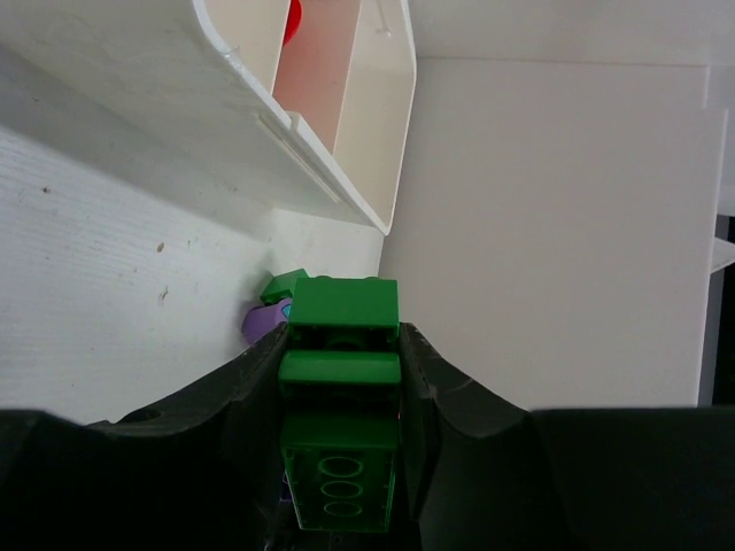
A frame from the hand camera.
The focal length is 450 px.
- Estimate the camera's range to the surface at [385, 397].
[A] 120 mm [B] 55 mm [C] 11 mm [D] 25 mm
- A
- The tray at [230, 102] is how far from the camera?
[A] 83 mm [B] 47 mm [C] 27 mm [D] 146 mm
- D
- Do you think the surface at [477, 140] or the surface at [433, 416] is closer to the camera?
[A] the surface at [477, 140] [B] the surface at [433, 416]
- B
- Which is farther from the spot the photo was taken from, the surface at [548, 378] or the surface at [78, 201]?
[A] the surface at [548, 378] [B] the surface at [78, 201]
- A
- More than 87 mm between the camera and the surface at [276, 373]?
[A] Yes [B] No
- A
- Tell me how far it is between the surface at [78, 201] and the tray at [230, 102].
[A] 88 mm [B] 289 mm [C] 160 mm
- A
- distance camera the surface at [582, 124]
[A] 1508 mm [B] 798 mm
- B
